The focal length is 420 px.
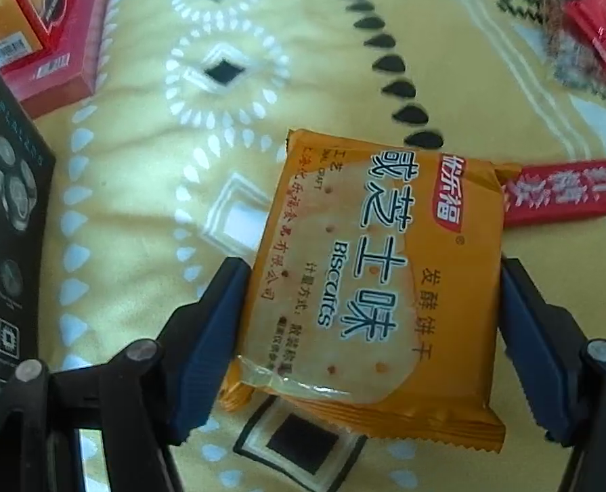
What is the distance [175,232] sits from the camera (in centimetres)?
18.3

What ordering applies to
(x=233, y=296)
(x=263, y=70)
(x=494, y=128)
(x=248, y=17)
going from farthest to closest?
(x=248, y=17), (x=263, y=70), (x=494, y=128), (x=233, y=296)

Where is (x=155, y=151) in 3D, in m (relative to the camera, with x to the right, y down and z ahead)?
(-0.077, -0.046, 0.201)

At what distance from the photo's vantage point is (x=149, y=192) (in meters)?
0.193

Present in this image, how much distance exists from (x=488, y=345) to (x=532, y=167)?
11.3 cm

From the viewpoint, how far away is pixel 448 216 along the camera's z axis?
10.9 cm

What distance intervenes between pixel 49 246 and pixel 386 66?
206mm

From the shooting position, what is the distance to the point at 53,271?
0.184 meters

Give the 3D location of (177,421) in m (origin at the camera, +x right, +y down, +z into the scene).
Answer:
(-0.025, 0.035, 0.074)

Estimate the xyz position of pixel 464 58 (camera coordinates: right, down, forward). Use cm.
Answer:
(8.9, -10.4, 20.2)

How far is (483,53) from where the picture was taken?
0.663ft

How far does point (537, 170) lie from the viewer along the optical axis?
16.8 centimetres

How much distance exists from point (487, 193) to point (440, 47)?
0.140 m

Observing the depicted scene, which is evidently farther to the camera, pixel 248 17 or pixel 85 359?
pixel 248 17

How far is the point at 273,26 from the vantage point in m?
0.229

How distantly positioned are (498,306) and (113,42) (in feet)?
0.925

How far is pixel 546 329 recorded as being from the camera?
0.259 feet

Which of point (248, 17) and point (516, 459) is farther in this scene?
point (248, 17)

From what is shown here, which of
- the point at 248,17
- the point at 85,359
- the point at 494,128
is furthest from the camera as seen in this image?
the point at 248,17

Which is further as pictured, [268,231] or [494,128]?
[494,128]

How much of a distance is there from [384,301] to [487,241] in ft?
0.109

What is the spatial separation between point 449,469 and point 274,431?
0.204 feet

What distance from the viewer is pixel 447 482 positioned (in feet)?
0.402
